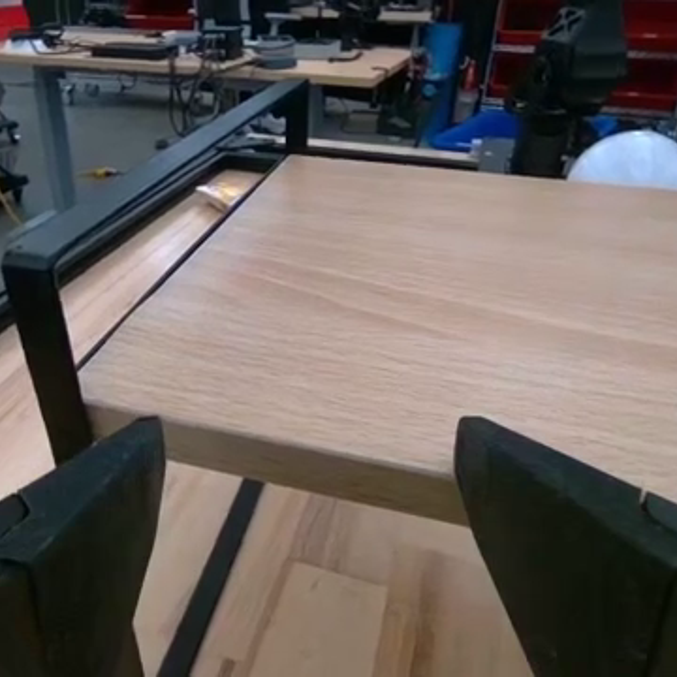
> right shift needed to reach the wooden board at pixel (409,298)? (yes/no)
Yes
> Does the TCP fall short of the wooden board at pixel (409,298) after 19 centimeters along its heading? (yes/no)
No
